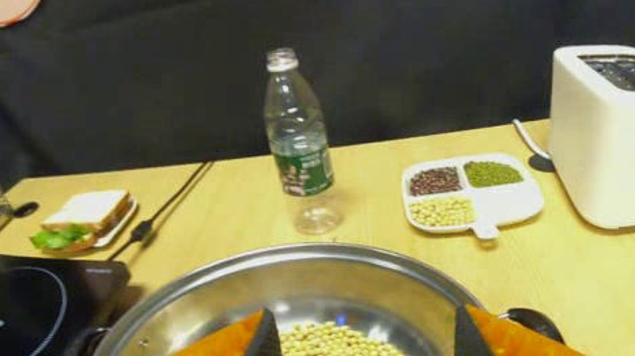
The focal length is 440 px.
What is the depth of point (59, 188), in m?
0.668
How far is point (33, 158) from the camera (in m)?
0.817
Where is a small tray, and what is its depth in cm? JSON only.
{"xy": [505, 203], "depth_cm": 43.5}
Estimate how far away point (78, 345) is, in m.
0.257
